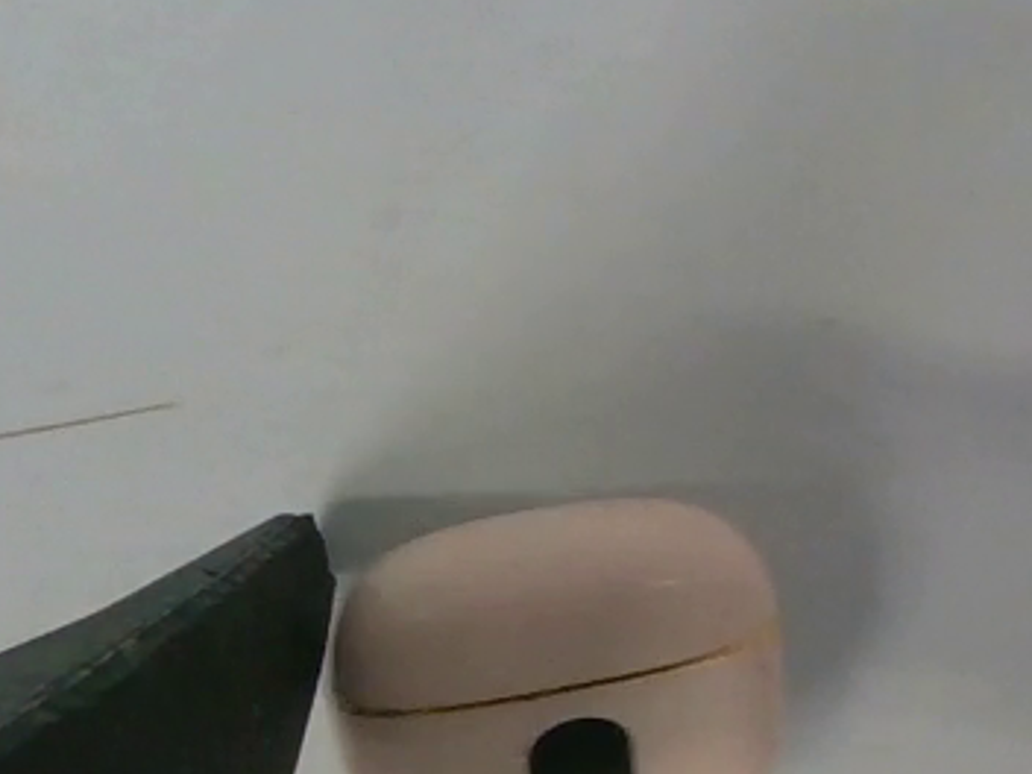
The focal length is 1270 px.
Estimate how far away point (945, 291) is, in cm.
16.2
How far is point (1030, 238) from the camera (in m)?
0.16
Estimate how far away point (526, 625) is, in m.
0.14
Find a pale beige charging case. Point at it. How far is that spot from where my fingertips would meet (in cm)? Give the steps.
Where the fingertips would meet: at (692, 538), depth ≈ 14.9 cm
Pale beige charging case: at (561, 634), depth ≈ 13.9 cm
Forward = object depth - fingertip depth = 13.9 - 14.9 = -1.0 cm
Right of the fingertips ≈ -1.4 cm
Down from the fingertips ≈ 1.0 cm
Distance = sqrt(forward^2 + right^2 + down^2) = sqrt((-1.0)^2 + (-1.4)^2 + 1.0^2) = 2.0 cm
